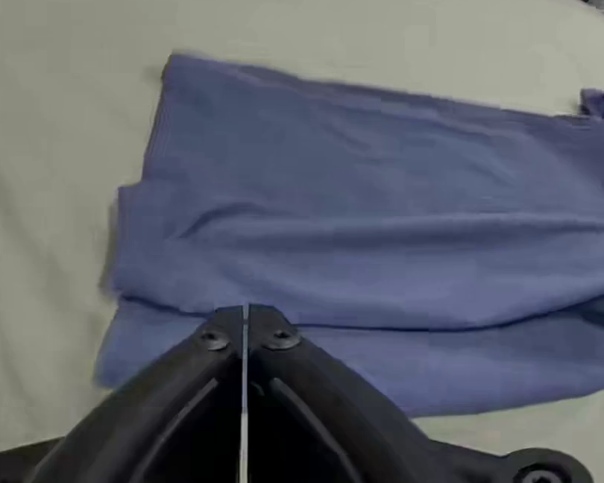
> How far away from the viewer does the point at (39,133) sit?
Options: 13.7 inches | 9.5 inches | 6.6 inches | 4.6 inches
9.5 inches
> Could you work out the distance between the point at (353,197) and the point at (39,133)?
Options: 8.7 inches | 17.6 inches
8.7 inches
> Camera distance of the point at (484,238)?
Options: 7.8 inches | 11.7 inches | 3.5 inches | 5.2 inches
11.7 inches
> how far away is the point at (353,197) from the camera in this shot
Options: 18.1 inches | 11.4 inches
11.4 inches
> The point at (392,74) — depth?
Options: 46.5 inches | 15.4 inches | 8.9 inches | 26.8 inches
15.4 inches
